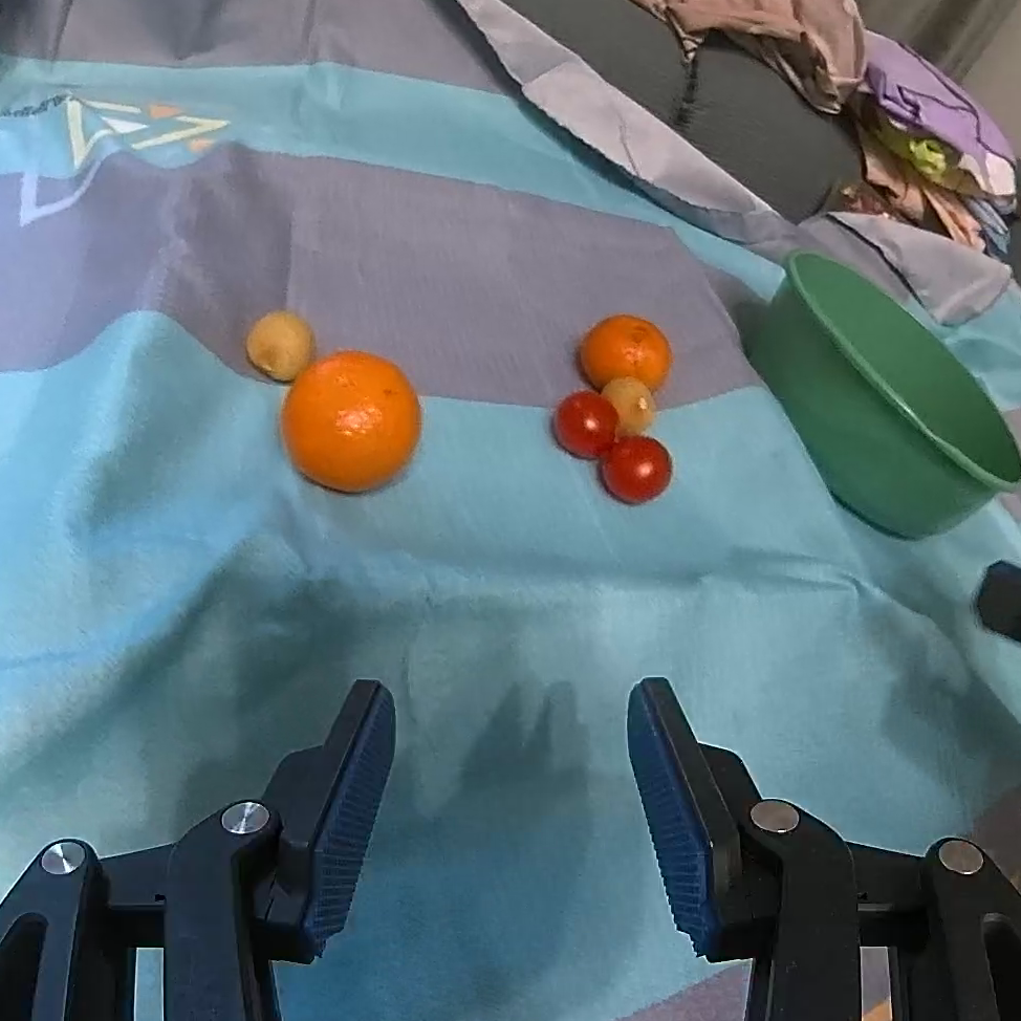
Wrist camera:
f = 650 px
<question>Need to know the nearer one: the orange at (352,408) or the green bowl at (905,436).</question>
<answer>The orange, by the look of it.</answer>
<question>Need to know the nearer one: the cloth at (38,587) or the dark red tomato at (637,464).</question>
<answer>The cloth, by the look of it.</answer>
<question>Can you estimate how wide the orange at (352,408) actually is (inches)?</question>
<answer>2 in, roughly.</answer>
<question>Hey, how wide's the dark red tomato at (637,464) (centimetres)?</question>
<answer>Close to 3 cm.</answer>
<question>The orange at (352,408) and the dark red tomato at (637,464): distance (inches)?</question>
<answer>Around 5 in, point to point.</answer>
